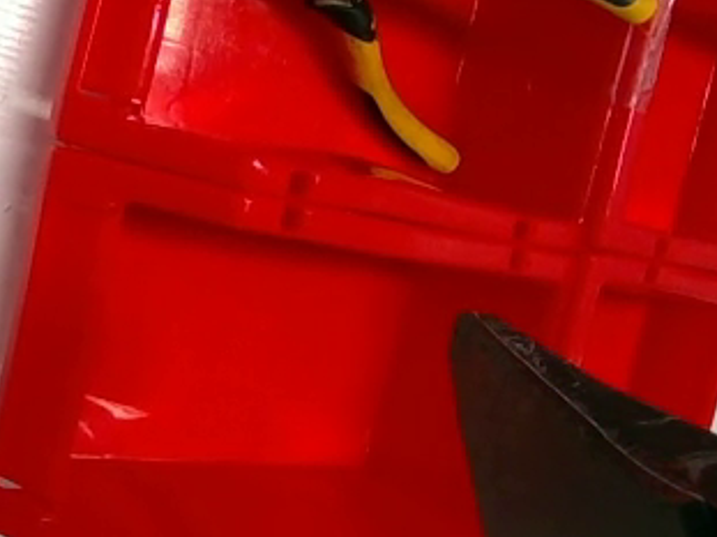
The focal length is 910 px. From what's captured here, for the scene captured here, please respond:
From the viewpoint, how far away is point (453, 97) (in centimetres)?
37.1

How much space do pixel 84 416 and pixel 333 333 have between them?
0.104m

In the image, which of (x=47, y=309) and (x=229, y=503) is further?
(x=229, y=503)

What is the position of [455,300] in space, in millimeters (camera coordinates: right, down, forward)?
(36, 12, 358)

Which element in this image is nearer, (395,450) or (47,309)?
(47,309)

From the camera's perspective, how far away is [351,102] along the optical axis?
0.344 m

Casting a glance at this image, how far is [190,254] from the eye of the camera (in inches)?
12.54

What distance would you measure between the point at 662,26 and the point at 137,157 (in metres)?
0.177

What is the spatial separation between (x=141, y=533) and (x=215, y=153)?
0.394ft

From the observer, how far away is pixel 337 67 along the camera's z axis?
0.337 metres

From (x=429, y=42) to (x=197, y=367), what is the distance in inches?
6.11

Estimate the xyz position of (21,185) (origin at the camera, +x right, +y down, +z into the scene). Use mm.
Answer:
(-109, -27, 282)

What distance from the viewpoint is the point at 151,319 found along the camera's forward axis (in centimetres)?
31.5

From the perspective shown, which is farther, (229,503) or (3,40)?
(229,503)

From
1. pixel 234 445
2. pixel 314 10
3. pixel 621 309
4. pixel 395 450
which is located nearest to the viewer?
pixel 314 10

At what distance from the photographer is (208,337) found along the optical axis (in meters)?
0.331

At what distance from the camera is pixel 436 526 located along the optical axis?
0.339 meters

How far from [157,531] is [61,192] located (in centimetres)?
10.9

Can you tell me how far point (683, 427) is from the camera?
10.1cm

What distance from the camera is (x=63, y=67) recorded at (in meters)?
0.280

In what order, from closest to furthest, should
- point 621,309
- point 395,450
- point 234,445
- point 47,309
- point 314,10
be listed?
1. point 47,309
2. point 314,10
3. point 234,445
4. point 395,450
5. point 621,309

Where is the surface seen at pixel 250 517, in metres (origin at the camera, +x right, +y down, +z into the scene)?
(-0.037, 0.084, 0.308)

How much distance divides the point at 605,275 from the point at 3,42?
21.3 centimetres
